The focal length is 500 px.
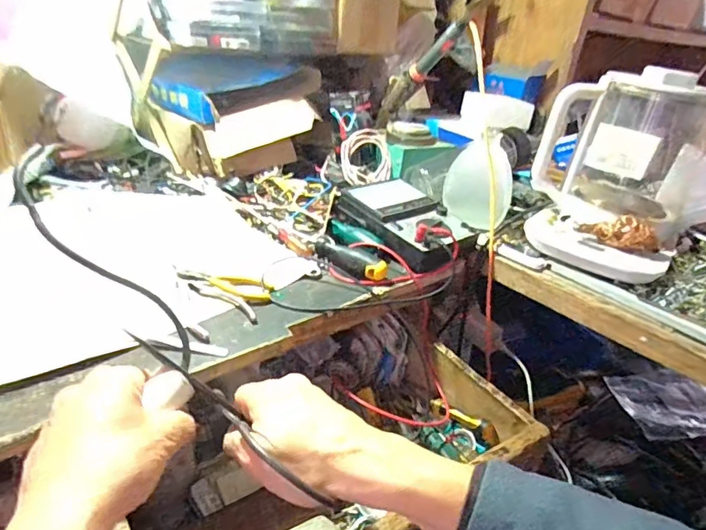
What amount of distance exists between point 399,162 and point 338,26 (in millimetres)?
229

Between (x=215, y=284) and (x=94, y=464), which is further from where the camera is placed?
(x=215, y=284)

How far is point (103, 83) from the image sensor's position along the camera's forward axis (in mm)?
854

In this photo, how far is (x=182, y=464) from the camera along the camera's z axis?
512 mm

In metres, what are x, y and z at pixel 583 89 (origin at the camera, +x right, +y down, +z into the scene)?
(0.282, -0.215, 0.611)

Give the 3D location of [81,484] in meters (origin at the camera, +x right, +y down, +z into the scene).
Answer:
(-0.144, 0.116, 0.264)

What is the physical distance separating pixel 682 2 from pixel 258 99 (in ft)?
3.71

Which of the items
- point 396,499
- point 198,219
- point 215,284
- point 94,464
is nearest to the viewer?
point 94,464

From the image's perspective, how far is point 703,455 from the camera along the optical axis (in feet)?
2.43

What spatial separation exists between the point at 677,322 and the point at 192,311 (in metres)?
0.50

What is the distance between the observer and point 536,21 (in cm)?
108.5

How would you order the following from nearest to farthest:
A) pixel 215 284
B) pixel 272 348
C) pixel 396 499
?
pixel 396 499, pixel 272 348, pixel 215 284

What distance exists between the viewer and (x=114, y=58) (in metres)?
0.85

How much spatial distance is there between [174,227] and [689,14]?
140.1 cm

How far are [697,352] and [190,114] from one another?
2.311 ft

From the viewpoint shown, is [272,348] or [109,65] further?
[109,65]

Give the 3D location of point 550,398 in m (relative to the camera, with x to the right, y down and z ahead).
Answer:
(0.375, 0.253, 0.945)

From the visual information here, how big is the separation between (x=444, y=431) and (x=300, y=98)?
21.72 inches

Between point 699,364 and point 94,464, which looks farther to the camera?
point 699,364

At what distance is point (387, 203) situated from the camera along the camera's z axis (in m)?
0.71

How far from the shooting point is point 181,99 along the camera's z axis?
0.75 meters

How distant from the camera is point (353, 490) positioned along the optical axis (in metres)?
0.32

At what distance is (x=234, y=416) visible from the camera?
35.7cm
